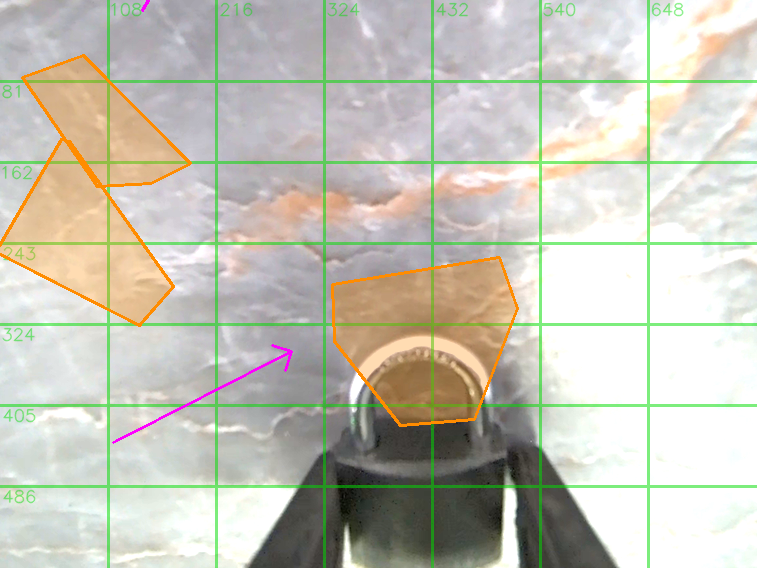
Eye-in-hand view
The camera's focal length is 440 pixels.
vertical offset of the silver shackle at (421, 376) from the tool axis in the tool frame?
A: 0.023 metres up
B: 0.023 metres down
A
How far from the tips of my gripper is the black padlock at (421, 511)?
0.012 metres
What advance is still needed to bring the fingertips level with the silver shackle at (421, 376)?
0.005 metres
